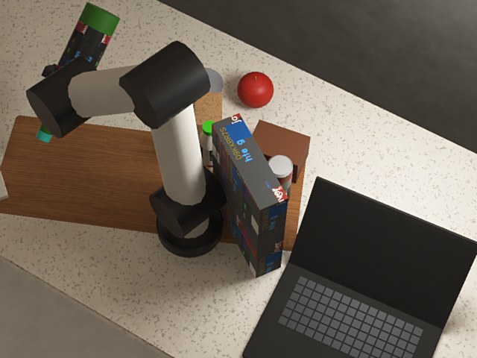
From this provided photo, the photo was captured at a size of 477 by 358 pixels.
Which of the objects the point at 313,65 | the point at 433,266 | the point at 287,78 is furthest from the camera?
the point at 313,65

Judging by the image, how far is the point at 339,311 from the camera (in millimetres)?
1905

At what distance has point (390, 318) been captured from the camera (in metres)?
1.898

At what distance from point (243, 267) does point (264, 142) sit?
270 millimetres

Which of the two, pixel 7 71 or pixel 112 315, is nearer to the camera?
pixel 112 315

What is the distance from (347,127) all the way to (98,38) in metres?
0.583

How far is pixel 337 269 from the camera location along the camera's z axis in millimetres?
1922

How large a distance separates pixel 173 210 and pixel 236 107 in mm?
413

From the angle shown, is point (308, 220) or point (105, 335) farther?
point (105, 335)

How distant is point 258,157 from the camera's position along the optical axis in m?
1.756

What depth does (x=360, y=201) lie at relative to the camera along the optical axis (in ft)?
6.051

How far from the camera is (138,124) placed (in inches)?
84.19

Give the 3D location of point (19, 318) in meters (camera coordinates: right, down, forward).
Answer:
(-0.581, 0.368, 2.549)

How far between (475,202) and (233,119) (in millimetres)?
593

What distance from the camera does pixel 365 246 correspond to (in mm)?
1878

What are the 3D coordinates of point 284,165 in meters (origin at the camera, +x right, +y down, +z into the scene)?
(0.092, -0.026, 1.931)

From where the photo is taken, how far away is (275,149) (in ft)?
6.627
